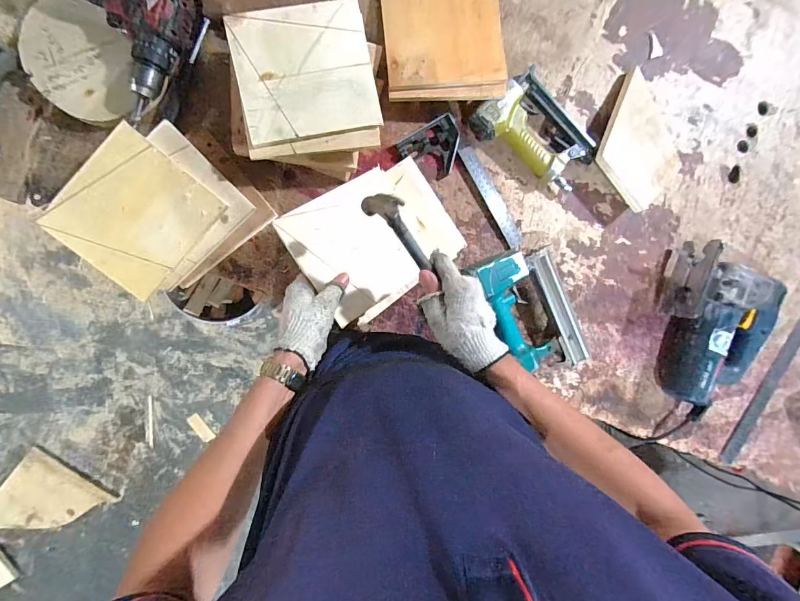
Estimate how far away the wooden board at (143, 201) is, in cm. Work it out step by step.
Endpoints: (78, 170), (185, 257)
Real size ~ 19.4 cm
Size in the image = sqrt((185 - 78)**2 + (257 - 170)**2) = 138 px
Focal length ~ 370 px
Depth = focal length * real size / size in the image = 370 * 19.4 / 138 = 52.0 cm
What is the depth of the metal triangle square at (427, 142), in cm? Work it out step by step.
Endpoints: (399, 159), (456, 122)
Real size ~ 11.2 cm
Size in the image = sqrt((456 - 399)**2 + (159 - 122)**2) = 68 px
Depth = focal length * real size / size in the image = 370 * 11.2 / 68 = 60.9 cm
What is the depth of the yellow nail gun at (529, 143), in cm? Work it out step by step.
Endpoints: (495, 99), (570, 191)
Real size ~ 19.3 cm
Size in the image = sqrt((570 - 495)**2 + (191 - 99)**2) = 119 px
Depth = focal length * real size / size in the image = 370 * 19.3 / 119 = 60.0 cm
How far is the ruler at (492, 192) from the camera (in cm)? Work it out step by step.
Endpoints: (462, 148), (519, 248)
Real size ~ 19.5 cm
Size in the image = sqrt((519 - 462)**2 + (248 - 148)**2) = 115 px
Depth = focal length * real size / size in the image = 370 * 19.5 / 115 = 62.7 cm
